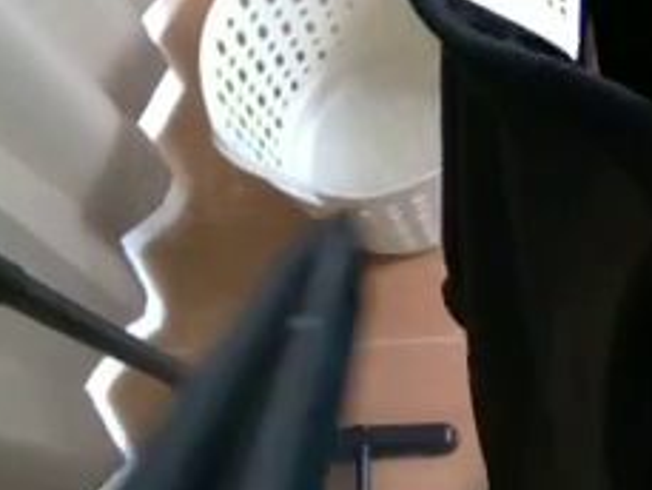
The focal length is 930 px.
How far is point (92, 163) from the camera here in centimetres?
111.7

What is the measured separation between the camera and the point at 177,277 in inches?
56.35

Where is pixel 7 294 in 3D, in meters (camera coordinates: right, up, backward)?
(-0.179, -0.030, -0.583)

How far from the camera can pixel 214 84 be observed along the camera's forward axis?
1180 millimetres

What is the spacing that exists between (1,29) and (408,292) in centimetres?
63.2

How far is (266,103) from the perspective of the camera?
1.32 meters

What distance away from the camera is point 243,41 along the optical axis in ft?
4.12

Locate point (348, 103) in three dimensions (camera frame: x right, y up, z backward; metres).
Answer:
(0.040, 0.211, -1.407)

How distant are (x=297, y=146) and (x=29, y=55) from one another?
1.520 ft

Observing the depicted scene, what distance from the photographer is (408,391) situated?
1284mm

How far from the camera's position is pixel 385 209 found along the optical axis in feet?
3.68

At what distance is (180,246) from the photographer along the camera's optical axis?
145.1 centimetres

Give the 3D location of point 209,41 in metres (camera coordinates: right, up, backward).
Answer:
(-0.134, 0.248, -1.186)

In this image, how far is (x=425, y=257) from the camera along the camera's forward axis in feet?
4.38
